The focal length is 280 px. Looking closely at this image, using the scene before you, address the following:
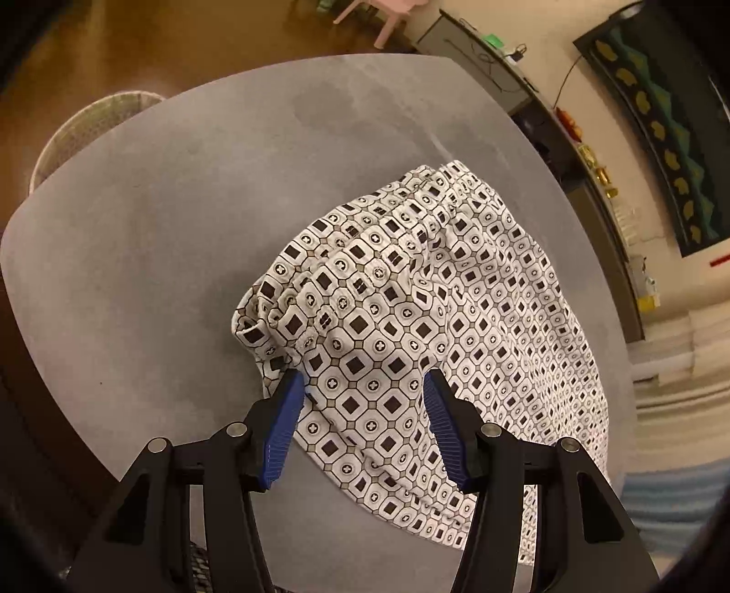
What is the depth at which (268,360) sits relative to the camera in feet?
0.42

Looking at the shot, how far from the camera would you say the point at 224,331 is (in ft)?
0.43

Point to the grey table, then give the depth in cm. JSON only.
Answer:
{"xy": [182, 228], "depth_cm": 13.0}

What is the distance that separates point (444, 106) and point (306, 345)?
353 mm

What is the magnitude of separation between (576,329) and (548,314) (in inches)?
2.01

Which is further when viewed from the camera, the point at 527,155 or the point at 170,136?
the point at 527,155

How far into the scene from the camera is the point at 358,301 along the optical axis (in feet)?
0.46

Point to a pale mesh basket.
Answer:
(86,132)

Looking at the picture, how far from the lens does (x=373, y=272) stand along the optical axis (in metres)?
0.15

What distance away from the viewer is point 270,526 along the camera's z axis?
0.373 feet

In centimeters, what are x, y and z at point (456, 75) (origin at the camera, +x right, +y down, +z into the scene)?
(16.7, -41.0, 36.6)

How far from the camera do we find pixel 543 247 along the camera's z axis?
1.059 ft

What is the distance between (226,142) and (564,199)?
0.59m

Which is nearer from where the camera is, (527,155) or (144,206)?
(144,206)

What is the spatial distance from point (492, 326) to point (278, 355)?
15.6 centimetres

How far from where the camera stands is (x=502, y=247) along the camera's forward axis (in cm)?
20.9

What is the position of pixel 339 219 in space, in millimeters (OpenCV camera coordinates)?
(-13, -48, 157)

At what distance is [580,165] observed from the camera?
3.508 ft

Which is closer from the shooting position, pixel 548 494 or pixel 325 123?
pixel 548 494
